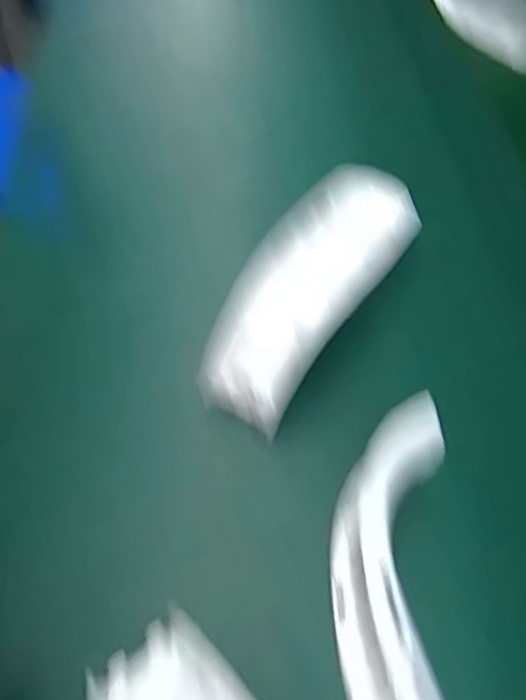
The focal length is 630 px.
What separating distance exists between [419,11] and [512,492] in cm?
56.5

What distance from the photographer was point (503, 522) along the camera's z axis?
74.9 cm

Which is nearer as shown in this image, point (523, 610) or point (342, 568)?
point (342, 568)

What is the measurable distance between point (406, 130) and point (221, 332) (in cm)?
49.2

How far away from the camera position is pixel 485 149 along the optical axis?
72.3cm

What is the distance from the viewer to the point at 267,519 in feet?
2.581

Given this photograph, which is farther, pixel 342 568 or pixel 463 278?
pixel 463 278

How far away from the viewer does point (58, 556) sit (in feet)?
2.424

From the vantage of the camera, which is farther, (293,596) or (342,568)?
(293,596)

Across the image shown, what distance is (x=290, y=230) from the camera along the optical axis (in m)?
0.350

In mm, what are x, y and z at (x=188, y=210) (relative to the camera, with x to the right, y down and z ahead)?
(-105, -196, 872)

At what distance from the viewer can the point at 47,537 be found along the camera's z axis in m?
0.739

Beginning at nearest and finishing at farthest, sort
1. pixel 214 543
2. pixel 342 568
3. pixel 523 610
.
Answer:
pixel 342 568, pixel 523 610, pixel 214 543

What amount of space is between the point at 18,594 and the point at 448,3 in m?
0.783

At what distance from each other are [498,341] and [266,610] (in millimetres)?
437

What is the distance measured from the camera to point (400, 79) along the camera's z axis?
0.684 m

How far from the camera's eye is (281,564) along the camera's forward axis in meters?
0.764

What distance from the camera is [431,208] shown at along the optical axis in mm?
764

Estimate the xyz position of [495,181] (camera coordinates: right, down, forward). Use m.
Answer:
(0.283, -0.204, 0.742)

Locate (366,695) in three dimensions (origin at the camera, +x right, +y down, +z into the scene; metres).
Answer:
(0.043, 0.144, 0.267)

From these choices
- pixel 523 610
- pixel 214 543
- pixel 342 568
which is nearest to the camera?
pixel 342 568

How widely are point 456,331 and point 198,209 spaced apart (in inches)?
15.20

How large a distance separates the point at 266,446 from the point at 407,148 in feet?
1.330
